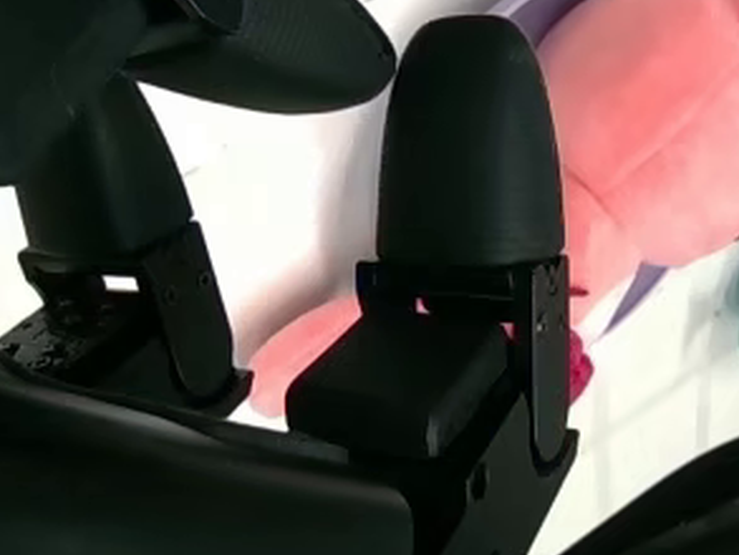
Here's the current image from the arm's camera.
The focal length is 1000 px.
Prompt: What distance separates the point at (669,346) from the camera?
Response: That's 571 millimeters.

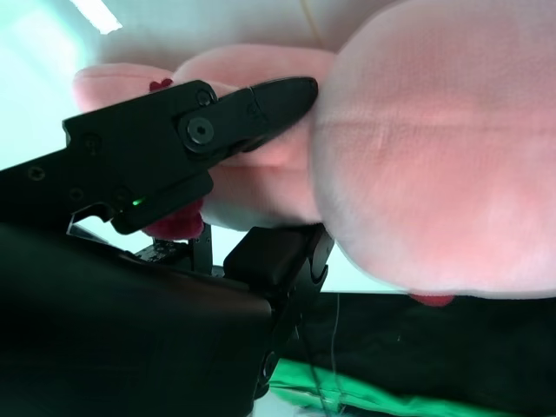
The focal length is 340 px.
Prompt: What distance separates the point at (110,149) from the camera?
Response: That's 73 millimeters.

